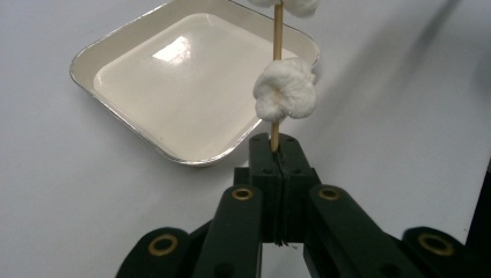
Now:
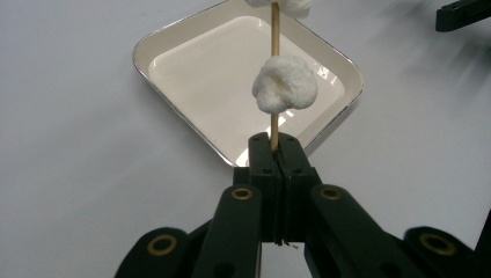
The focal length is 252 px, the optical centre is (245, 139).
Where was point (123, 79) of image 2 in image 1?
[68, 94]
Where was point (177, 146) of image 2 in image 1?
[120, 151]
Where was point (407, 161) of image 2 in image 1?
[382, 129]
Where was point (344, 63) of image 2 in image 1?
[298, 38]
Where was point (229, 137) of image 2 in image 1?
[175, 133]
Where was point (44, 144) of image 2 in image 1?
out of view
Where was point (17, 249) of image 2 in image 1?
out of view
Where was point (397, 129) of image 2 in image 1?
[369, 97]
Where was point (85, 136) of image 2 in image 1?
[24, 155]
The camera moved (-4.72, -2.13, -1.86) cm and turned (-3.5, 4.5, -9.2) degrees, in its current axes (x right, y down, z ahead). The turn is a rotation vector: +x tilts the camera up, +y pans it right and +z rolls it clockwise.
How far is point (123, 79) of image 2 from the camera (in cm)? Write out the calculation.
In image 1: (68, 94)
Lens distortion: small
Corrected for the turn = (68, 94) rotated by (3.5, -4.5, 9.2) degrees = (45, 43)
Disparity in x = 45 - 123 = -78 px
Pixels from centre = 45 - 245 = -200 px
Depth = (focal length × move right - pixels from centre × move ahead) / disparity = (252 × (-4.72) - (-200) × (-1.86)) / (-78) = (-1189.44 - 372) / (-78) = -1561.44 / (-78) = 20.0 cm
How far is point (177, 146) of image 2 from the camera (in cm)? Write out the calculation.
In image 1: (120, 151)
Lens distortion: small
Corrected for the turn = (120, 151) rotated by (3.5, -4.5, 9.2) degrees = (95, 113)
Disparity in x = 95 - 177 = -82 px
Pixels from centre = 95 - 245 = -150 px
Depth = (focal length × move right - pixels from centre × move ahead) / disparity = (252 × (-4.72) - (-150) × (-1.86)) / (-82) = (-1189.44 - 279) / (-82) = -1468.44 / (-82) = 17.9 cm
